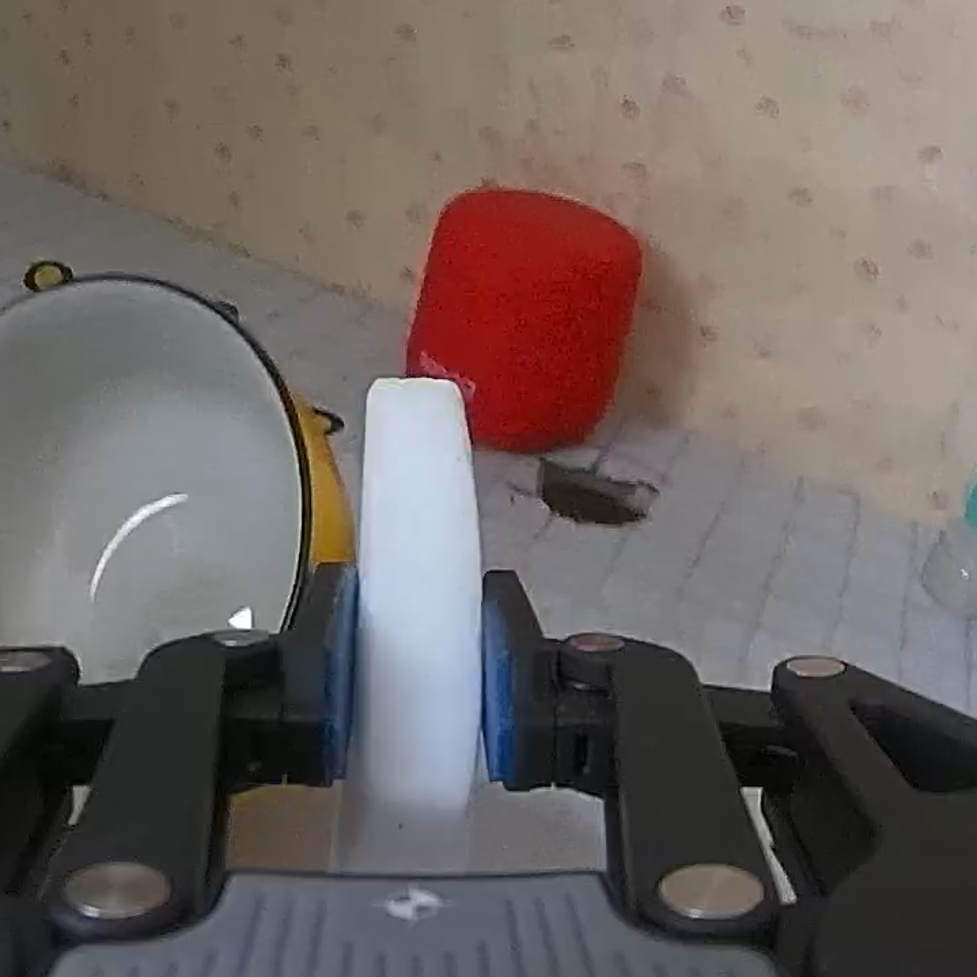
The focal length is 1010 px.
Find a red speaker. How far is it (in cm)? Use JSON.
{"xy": [531, 284], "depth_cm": 34.1}
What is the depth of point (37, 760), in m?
0.076
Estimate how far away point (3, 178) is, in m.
0.527
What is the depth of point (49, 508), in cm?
22.6
